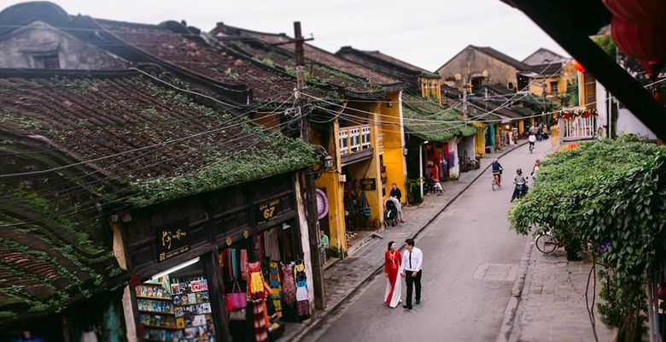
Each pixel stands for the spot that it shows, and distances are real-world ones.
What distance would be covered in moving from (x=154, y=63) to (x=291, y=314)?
8454 mm

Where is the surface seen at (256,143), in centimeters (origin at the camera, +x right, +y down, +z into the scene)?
(-189, -69, 1409)

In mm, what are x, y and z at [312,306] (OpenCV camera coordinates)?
(-532, 3588, 15086)

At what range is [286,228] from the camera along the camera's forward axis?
1566 cm

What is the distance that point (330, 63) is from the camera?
2948cm

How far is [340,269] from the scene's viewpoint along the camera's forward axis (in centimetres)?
1891

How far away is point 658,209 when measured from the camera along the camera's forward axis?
24.3 ft

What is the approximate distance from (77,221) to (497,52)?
55.0 metres

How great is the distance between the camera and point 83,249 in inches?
345

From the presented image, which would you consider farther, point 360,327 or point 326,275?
point 326,275

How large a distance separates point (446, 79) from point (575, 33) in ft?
181

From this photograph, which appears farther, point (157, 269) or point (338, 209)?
point (338, 209)

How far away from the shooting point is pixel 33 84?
1240 centimetres

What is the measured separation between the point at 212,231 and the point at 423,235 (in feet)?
43.9

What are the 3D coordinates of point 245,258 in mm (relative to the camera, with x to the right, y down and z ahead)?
(-2026, 2026, 13172)

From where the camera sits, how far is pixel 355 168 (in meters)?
24.9

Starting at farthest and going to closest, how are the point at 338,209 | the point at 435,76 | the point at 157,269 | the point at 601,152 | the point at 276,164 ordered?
the point at 435,76 → the point at 338,209 → the point at 601,152 → the point at 276,164 → the point at 157,269

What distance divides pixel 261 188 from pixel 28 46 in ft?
28.0

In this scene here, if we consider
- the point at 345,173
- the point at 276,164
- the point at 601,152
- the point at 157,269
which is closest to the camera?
the point at 157,269

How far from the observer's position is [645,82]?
14.9m

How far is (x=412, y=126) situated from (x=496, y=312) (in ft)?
54.6

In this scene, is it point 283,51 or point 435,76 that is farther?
point 435,76

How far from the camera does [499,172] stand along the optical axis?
108ft
